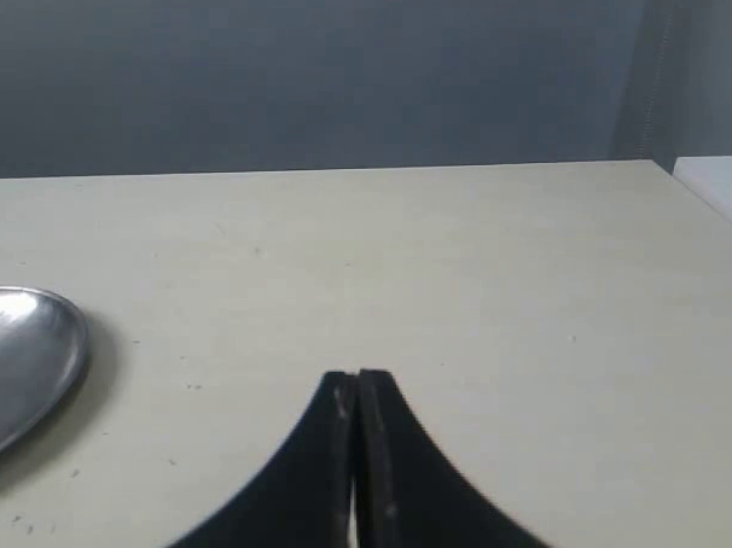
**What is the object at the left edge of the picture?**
A shiny silver metal plate or shallow dish

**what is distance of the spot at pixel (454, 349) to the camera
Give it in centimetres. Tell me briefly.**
It's about 41.9 centimeters away.

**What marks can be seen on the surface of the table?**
The pale tabletop has a few small dark specks scattered across it.

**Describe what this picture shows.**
A mostly empty pale tabletop with a round silver metal dish partly in view on the left, dark gripper fingers at the bottom, and a dark gray-blue backdrop behind.

